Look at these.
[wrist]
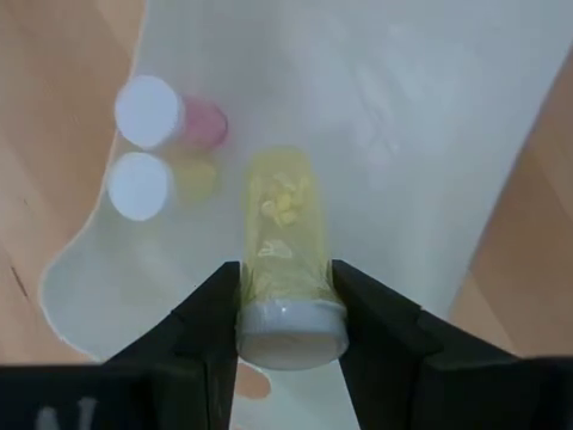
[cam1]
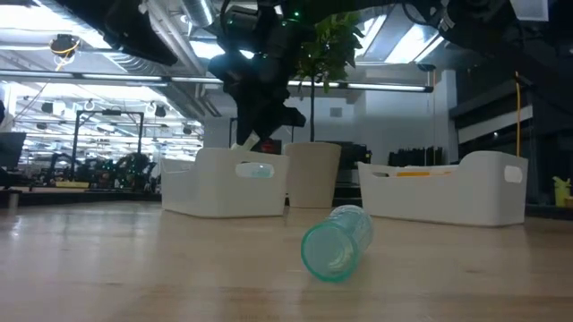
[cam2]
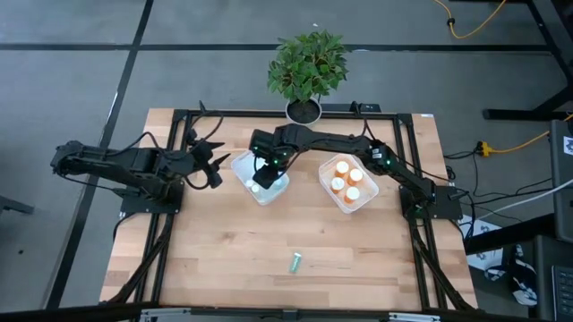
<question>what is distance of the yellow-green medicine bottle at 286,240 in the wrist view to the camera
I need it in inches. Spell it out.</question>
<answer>Four inches</answer>
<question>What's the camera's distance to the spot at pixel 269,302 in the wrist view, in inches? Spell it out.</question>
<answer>Three inches</answer>
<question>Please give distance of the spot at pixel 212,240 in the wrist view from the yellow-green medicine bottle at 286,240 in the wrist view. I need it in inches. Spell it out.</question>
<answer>Four inches</answer>
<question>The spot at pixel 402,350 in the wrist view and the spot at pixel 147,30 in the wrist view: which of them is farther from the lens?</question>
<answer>The spot at pixel 147,30 in the wrist view</answer>
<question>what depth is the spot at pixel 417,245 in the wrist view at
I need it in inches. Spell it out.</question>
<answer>Eight inches</answer>
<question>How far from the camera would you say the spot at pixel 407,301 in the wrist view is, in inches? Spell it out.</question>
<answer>Three inches</answer>
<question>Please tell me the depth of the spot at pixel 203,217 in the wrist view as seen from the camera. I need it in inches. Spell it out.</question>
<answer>Eight inches</answer>
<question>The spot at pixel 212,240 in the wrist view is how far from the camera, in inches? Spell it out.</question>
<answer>Eight inches</answer>
